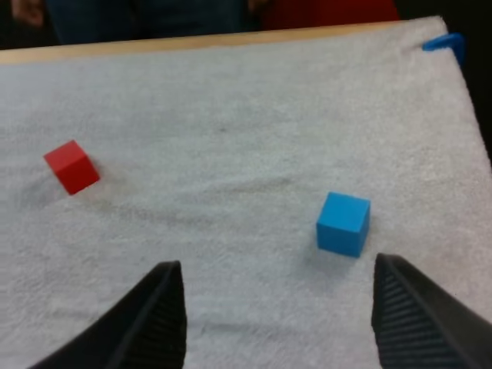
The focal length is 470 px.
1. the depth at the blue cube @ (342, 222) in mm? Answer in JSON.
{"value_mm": 420}
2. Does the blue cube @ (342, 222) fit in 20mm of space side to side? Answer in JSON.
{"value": false}
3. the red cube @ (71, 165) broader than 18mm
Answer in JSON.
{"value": true}
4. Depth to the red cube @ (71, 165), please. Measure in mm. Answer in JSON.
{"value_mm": 530}
